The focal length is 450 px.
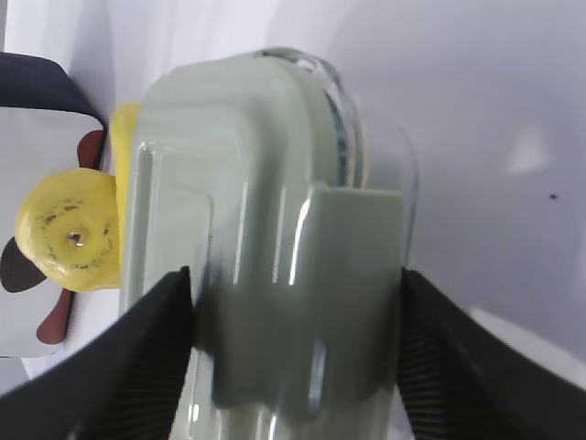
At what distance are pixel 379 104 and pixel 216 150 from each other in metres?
0.07

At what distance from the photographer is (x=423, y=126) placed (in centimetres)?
14.2

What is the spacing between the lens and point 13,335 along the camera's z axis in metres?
0.37

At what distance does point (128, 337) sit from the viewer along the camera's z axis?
84 mm

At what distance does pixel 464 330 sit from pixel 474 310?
48mm

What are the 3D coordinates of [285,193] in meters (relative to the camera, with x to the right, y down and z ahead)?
(-0.002, -0.002, 0.097)

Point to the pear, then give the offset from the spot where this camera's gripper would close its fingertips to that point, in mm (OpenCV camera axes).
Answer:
(74,234), offset (-112, -10, 111)

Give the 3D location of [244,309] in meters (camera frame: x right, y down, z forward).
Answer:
(-0.011, 0.023, 0.099)

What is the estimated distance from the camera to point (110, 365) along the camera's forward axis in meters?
0.07

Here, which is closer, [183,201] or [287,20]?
[183,201]

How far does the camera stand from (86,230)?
232 mm

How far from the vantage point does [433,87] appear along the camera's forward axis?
139 mm

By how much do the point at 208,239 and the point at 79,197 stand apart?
0.491 ft

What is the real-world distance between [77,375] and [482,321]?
0.10 metres

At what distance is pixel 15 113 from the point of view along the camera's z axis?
30.5 centimetres

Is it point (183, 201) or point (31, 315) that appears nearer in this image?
point (183, 201)

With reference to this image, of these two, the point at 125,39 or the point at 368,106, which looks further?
the point at 125,39

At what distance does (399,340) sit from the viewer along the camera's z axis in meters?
0.11

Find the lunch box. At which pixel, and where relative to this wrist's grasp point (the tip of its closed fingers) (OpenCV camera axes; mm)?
(266, 203), offset (-5, -25, -23)
